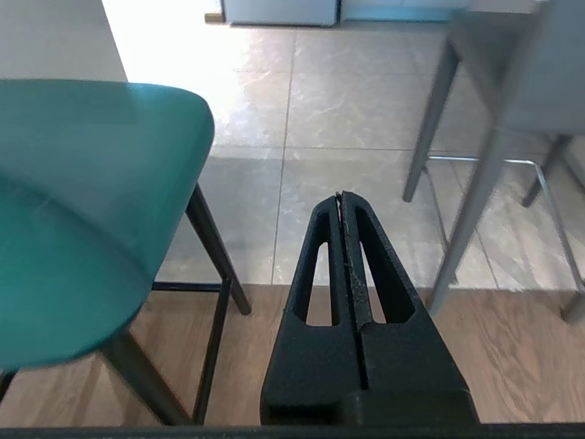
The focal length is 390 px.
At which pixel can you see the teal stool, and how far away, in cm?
(38,214), 24.3 cm

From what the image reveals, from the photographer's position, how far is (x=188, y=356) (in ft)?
3.12

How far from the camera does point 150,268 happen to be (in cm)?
39.8

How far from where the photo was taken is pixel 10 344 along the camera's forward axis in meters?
0.30

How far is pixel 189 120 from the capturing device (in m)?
0.52

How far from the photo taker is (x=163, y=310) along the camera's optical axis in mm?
1036

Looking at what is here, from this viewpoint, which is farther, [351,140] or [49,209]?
[351,140]

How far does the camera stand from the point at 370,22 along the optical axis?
92.27 inches

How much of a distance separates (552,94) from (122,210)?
61.0 cm

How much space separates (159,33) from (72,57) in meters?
1.36

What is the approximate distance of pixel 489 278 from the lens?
3.548 ft

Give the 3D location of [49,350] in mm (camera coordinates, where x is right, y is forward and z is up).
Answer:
(-199, 328, -107)

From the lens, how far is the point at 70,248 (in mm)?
274

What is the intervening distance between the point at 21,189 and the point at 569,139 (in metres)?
1.26

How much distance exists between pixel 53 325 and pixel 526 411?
94.7cm

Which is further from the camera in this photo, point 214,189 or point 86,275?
point 214,189

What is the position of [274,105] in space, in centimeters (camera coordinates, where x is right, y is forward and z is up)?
(-7.7, 171.0, 49.3)

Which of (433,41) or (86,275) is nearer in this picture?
(86,275)
